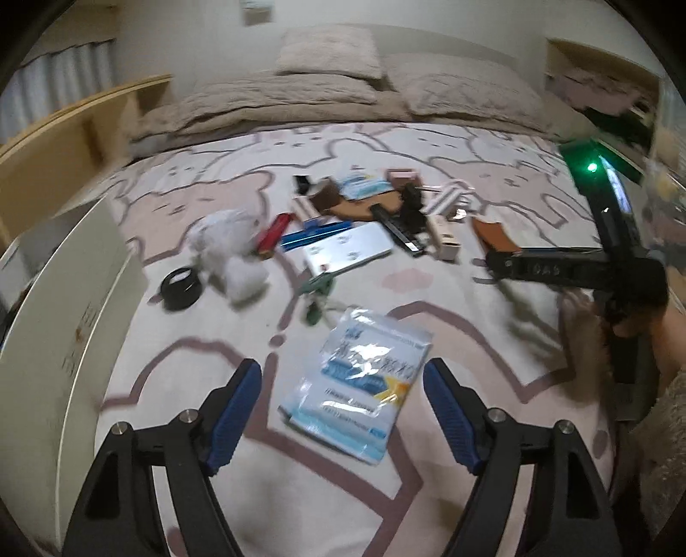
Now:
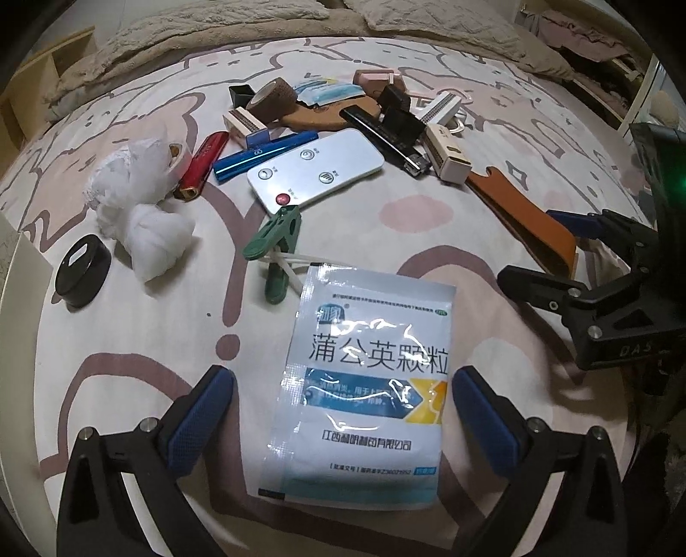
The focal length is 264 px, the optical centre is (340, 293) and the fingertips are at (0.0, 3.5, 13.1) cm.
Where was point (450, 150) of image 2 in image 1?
[443, 237]
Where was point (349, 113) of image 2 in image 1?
[375, 209]
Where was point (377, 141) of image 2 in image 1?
[389, 232]
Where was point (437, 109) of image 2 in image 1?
[440, 202]
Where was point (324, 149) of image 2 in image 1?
[354, 237]
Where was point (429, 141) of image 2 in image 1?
[430, 228]
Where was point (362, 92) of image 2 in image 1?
[390, 188]
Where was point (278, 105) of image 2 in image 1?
[327, 198]
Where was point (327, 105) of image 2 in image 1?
[363, 199]
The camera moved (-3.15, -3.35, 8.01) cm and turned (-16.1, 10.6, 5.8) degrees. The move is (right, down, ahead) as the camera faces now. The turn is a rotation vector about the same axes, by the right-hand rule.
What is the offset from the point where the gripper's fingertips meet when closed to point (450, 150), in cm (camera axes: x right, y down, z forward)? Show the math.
In image 1: (443, 237)
Lens distortion: too large to triangulate
Depth ≈ 14.9 cm
Right of the camera ≈ 7.5 cm
Down from the camera ≈ -9.8 cm
Offset = (right, down, depth) - fingertips = (7.5, -9.8, 14.9) - (0.0, 3.5, 13.1) = (7.5, -13.3, 1.8) cm
Would the fingertips close on that exact spot? no
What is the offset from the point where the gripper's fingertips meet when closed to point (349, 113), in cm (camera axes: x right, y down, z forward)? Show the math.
In image 1: (375, 209)
Lens distortion: large, but it has little effect on this depth
Without the rotation = (375, 209) rotated by (16.1, -10.6, -5.8) degrees = (313, 116)
Parallax in x = 313 - 349 = -36 px
Pixels from centre = 313 - 340 = -27 px
Depth = (focal length · move right - pixels from centre · move ahead) / parallax = (264 · (-3.15) - (-27) · 8.01) / (-36) = (-831.6 - (-216.27)) / (-36) = -615.33 / (-36) = 17.1 cm
Right of the camera ≈ 0.7 cm
Down from the camera ≈ -14.1 cm
Offset = (right, down, depth) - fingertips = (0.7, -14.1, 17.1) - (0.0, 3.5, 13.1) = (0.7, -17.6, 4.0) cm
Would the fingertips close on that exact spot? no
